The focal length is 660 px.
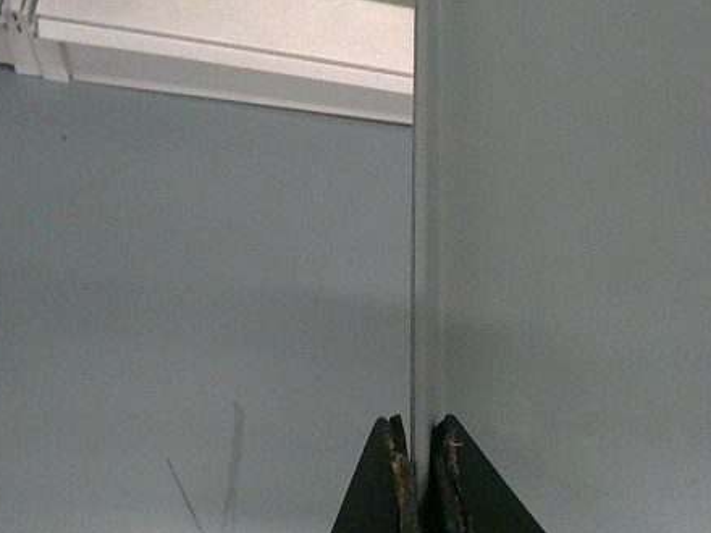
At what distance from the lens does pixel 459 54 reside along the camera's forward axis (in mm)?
145

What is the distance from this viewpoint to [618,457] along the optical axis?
0.370ft

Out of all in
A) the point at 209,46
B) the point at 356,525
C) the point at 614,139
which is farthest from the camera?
the point at 209,46

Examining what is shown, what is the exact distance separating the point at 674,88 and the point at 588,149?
0.035 m

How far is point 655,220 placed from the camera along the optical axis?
13.4 centimetres

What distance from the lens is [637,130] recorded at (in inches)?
5.53

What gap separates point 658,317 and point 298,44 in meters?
0.951

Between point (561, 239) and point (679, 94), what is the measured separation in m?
0.055

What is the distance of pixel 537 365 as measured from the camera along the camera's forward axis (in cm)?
11.3

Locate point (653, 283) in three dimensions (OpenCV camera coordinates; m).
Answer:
(0.058, 0.003, 0.128)

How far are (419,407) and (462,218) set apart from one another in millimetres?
48

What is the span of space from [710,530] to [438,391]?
0.176ft

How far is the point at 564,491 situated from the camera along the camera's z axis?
0.361ft

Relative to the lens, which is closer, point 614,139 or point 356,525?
point 356,525

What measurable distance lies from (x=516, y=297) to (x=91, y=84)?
1.094 m

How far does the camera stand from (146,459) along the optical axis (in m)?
0.800

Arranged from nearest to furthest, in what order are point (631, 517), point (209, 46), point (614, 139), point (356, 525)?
point (356, 525), point (631, 517), point (614, 139), point (209, 46)

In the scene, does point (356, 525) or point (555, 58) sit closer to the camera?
point (356, 525)

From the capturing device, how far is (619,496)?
0.111m

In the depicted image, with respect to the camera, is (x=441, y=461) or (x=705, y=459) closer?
(x=441, y=461)

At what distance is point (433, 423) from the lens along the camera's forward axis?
0.096 m

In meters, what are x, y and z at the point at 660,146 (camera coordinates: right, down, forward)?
(0.065, -0.026, 0.142)

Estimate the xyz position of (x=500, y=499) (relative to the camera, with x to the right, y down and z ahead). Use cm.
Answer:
(1.7, 2.8, 7.8)
